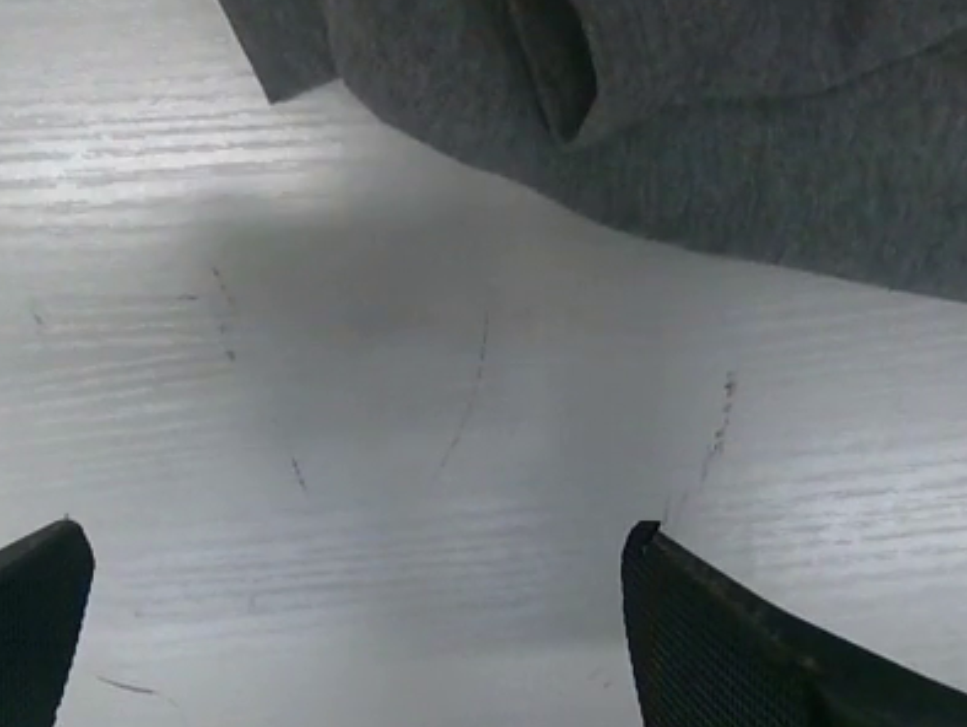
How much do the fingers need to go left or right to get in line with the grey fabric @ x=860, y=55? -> Around 3.8 in to the right.
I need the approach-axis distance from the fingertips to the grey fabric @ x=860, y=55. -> Still 3.4 in.
